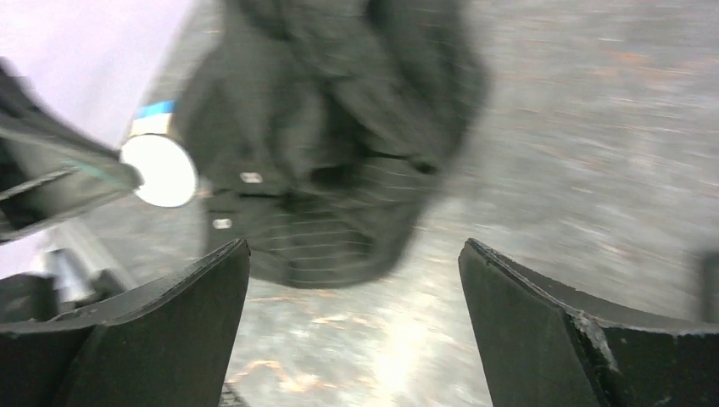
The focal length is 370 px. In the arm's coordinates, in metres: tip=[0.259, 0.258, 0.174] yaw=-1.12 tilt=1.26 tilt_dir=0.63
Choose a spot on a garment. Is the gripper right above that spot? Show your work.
Garment: pixel (331, 101)
Where the gripper would land: (454, 286)
Gap right in the image: about -0.066 m
Gap up in the image: about 0.140 m
Image right, in the arm's axes = (cos(yaw), sin(yaw)) = (cos(-1.12), sin(-1.12)) = (0.436, -0.900)
Image up, in the arm's axes = (-sin(yaw), cos(yaw)) = (0.900, 0.436)
Move = gap right * image right + gap up * image up = -0.066 * (0.436, -0.900) + 0.140 * (0.900, 0.436) = (0.097, 0.120) m
Target = tip + move = (0.259, 0.258) + (0.097, 0.120) = (0.356, 0.378) m
Distance to move = sqrt(0.097^2 + 0.120^2) = 0.154 m
Lined up (within 0.02 m)? 0.154 >= 0.02, so no
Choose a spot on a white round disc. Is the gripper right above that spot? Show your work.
White round disc: pixel (151, 152)
Where the gripper would land: (454, 286)
Gap right in the image: about -0.108 m
Gap up in the image: about 0.057 m
Image right, in the arm's axes = (cos(yaw), sin(yaw)) = (cos(-1.12), sin(-1.12)) = (0.436, -0.900)
Image up, in the arm's axes = (-sin(yaw), cos(yaw)) = (0.900, 0.436)
Move = gap right * image right + gap up * image up = -0.108 * (0.436, -0.900) + 0.057 * (0.900, 0.436) = (0.004, 0.122) m
Target = tip + move = (0.259, 0.258) + (0.004, 0.122) = (0.263, 0.380) m
Distance to move = sqrt(0.004^2 + 0.122^2) = 0.122 m
Lined up (within 0.02 m)? 0.122 >= 0.02, so no
